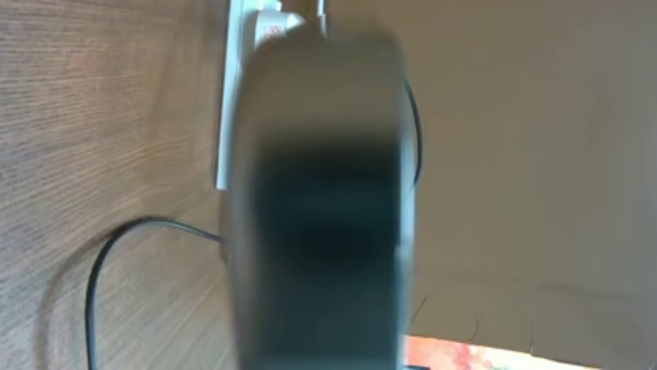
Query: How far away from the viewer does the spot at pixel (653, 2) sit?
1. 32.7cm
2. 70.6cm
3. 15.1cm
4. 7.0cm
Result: 2
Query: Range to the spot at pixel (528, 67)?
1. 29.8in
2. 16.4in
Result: 1
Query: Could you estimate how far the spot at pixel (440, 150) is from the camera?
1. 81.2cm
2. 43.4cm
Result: 1
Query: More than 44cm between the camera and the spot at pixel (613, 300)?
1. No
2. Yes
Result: 2
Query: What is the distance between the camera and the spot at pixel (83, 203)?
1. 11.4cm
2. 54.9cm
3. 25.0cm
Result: 3
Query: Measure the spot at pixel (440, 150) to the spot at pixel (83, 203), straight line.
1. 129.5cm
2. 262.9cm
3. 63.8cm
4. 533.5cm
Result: 3
